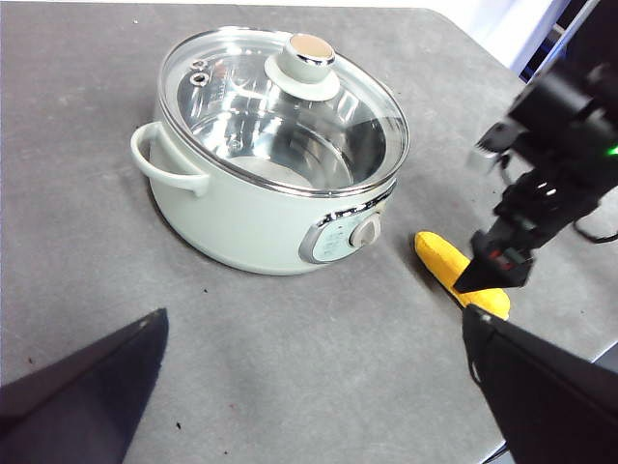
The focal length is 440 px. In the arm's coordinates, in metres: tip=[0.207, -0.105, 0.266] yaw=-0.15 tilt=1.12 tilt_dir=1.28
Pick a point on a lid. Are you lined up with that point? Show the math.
Lid: pixel (280, 134)
Spot straight below the gripper: below the picture
Error right in the picture: about 0.009 m
Error up in the picture: about 0.359 m
Picture right, in the arm's axes = (cos(yaw), sin(yaw)) = (cos(-0.15), sin(-0.15)) = (0.989, -0.149)
Picture up, in the arm's axes = (-sin(yaw), cos(yaw)) = (0.149, 0.989)
Move = error right * picture right + error up * picture up = 0.009 * (0.989, -0.149) + 0.359 * (0.149, 0.989) = (0.062, 0.354) m
Goal = tip + move = (0.207, -0.105) + (0.062, 0.354) = (0.269, 0.249) m
Distance to move = sqrt(0.062^2 + 0.354^2) = 0.359 m
Lined up (within 0.02 m)? 0.359 >= 0.02, so no
